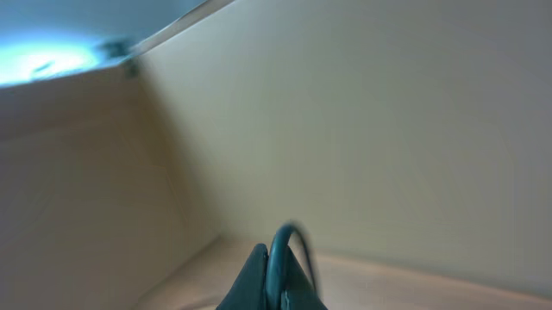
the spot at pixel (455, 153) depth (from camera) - 54 cm
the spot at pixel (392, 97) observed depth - 56 cm
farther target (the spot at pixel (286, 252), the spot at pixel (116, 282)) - the spot at pixel (116, 282)
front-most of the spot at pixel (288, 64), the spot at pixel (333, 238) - the spot at pixel (288, 64)
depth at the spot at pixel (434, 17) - 47 cm
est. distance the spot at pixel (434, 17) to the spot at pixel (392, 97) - 15 cm
